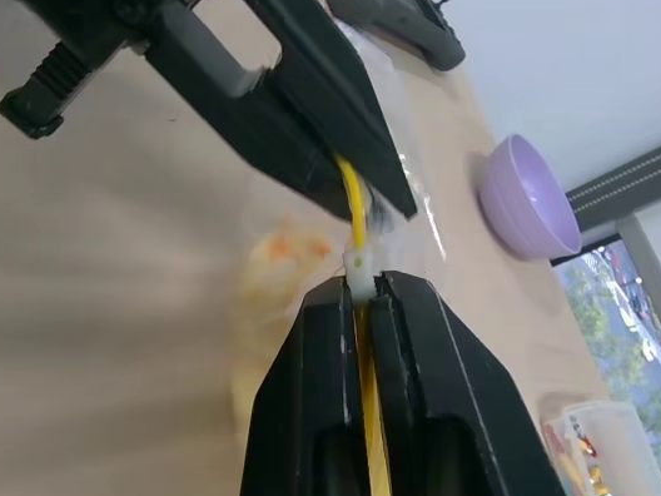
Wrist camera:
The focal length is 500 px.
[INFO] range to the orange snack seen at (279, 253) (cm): 21.0
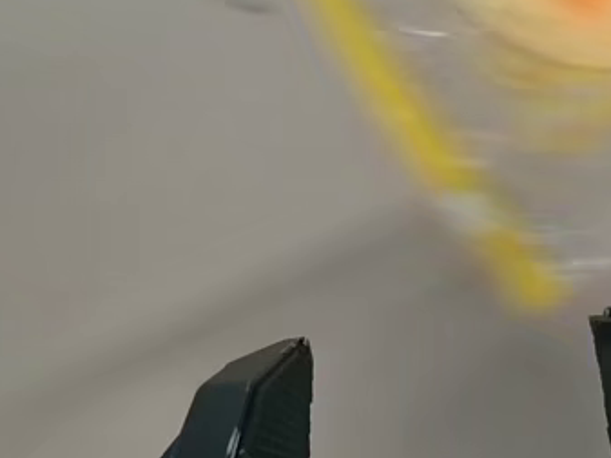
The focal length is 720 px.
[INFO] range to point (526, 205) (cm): 16.6
